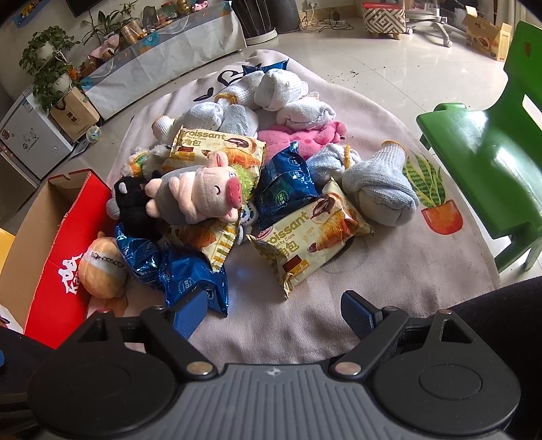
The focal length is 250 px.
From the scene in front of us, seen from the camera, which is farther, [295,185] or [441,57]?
[441,57]

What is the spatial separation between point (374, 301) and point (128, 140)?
594 millimetres

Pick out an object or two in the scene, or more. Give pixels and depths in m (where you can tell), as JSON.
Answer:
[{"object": "blue bag", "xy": [189, 274], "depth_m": 0.246}, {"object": "patterned stool", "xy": [382, 16]}, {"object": "pink pig plush", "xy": [200, 193], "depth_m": 0.231}, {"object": "green plastic chair", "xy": [488, 162]}]

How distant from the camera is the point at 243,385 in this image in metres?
0.048

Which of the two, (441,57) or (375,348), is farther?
(441,57)

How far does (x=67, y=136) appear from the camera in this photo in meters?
1.327

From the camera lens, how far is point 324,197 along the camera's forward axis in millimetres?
258

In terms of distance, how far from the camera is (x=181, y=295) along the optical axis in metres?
0.234

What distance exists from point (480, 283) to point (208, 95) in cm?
58.6

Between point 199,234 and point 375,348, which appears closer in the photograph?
point 375,348

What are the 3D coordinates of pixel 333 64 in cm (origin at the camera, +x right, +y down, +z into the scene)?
(29.6, -83.2, 100.0)

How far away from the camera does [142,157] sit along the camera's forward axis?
1.094 ft

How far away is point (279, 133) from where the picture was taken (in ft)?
1.085

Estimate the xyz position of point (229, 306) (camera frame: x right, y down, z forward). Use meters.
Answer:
(-0.050, 0.081, 0.278)

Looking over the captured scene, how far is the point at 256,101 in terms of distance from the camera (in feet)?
1.086

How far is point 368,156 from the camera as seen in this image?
0.326 metres

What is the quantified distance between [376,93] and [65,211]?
42.82 inches

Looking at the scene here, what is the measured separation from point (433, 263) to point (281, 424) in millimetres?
260
